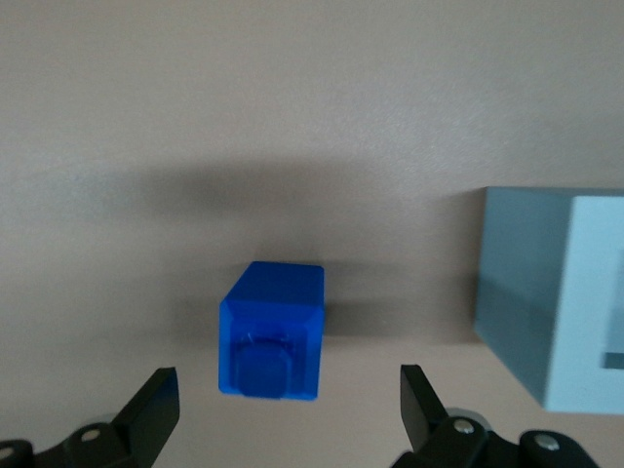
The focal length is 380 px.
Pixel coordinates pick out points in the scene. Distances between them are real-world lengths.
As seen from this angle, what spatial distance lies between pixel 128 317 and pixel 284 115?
0.162 meters

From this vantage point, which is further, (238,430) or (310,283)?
(238,430)

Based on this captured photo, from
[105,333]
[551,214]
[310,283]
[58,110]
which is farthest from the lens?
[105,333]

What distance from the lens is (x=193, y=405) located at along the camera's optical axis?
0.251m

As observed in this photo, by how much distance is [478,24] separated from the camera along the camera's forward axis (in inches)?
8.21

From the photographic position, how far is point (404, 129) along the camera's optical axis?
0.718ft

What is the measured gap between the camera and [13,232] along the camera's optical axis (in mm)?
235

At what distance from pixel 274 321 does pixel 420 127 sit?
140 mm

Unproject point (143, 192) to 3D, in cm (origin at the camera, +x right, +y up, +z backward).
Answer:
(-10.5, 2.6, -22.9)

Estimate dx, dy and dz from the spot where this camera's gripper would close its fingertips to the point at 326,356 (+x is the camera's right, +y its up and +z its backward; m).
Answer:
(0.016, -0.026, -0.088)

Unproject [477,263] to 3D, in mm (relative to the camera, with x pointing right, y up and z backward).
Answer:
(99, -18, -230)

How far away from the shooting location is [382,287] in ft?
0.769

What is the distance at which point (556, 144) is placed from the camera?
21.8 centimetres

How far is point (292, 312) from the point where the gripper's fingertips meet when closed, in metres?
0.022

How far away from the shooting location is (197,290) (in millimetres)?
238

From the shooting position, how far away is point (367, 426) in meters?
0.250

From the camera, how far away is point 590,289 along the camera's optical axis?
15.0 cm

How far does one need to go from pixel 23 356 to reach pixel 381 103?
0.927 feet

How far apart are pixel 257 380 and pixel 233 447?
0.132m

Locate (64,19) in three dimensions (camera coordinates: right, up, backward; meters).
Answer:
(-0.144, 0.124, -0.213)

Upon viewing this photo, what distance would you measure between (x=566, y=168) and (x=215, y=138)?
0.208 m

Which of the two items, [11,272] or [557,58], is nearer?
[557,58]

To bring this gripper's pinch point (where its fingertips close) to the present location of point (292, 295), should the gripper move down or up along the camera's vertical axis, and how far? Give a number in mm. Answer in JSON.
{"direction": "up", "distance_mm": 24}

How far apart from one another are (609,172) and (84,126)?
12.33 inches

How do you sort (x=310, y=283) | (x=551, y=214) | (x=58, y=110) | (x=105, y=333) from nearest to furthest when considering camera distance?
(x=551, y=214)
(x=310, y=283)
(x=58, y=110)
(x=105, y=333)

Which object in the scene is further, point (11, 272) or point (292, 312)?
point (11, 272)

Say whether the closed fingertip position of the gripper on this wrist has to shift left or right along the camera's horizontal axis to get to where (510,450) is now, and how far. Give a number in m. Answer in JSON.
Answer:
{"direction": "right", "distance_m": 0.058}
